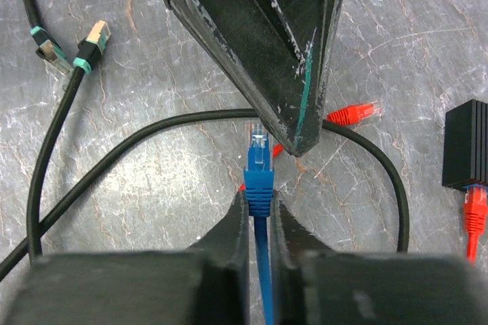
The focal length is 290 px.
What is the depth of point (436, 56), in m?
0.265
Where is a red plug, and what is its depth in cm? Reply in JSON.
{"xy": [476, 209], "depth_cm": 21.2}
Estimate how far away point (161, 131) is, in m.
0.210
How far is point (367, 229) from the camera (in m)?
0.213
